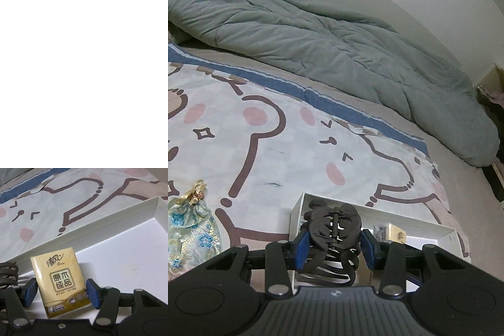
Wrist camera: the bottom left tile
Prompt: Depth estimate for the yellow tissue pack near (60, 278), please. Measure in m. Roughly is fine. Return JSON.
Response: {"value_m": 0.13}

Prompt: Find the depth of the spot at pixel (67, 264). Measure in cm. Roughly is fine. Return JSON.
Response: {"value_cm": 14}

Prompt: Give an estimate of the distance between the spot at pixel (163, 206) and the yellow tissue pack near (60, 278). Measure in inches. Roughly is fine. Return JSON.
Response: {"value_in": 8}

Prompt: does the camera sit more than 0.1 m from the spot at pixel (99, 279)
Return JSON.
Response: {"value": true}

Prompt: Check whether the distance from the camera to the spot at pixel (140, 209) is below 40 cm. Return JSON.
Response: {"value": true}

